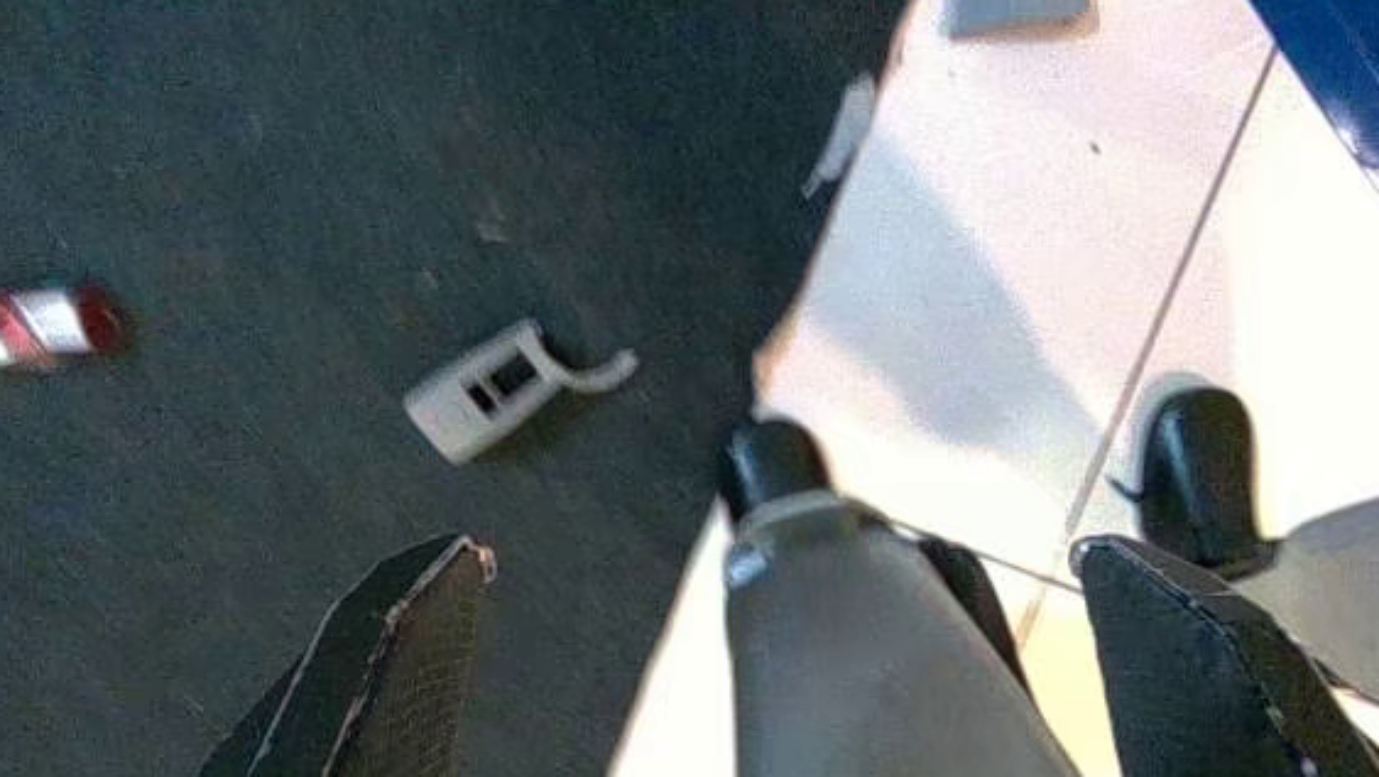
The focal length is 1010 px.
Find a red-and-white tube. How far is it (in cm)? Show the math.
Location: (18, 322)
Endpoints: (26, 290), (26, 366)
Apparent span = 366 - 290 = 76 px
Actual span ≈ 4.6 cm
Depth = focal length × actual span / apparent span = 1010 × 4.6 / 76 = 61.1 cm
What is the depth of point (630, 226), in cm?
62.7
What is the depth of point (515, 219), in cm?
62.5
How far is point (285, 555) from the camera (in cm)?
64.5
